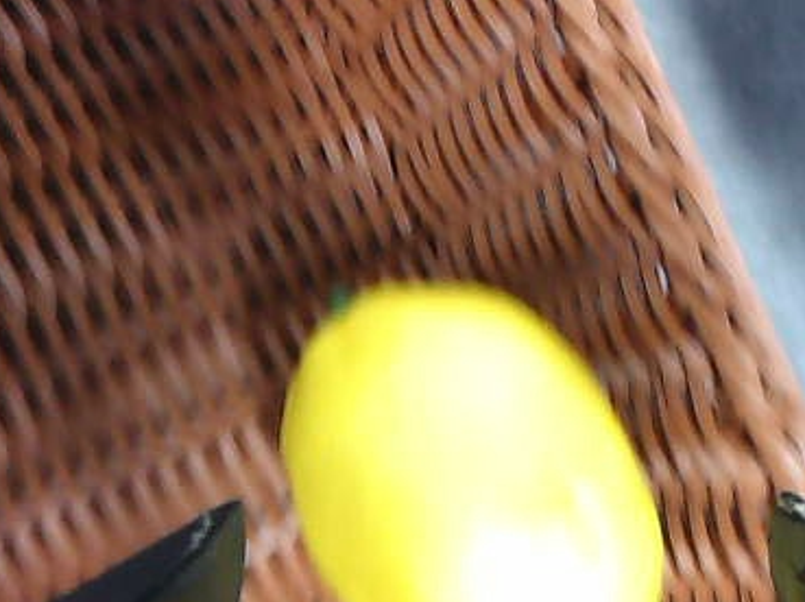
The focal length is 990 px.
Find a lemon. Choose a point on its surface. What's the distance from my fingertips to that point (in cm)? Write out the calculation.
Where the fingertips would meet: pixel (511, 530), depth ≈ 13.3 cm
Lemon: pixel (476, 500), depth ≈ 15.2 cm
Ahead = object depth − fingertip depth = 15.2 − 13.3 = 1.9 cm
Right of the fingertips ≈ -0.5 cm
Down from the fingertips ≈ -0.1 cm
Distance = √(ahead² + right² + down²) = √(1.9² + (-0.5)² + (-0.1)²) = 2.0 cm
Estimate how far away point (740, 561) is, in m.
0.185
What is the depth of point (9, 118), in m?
0.183
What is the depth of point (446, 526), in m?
0.152
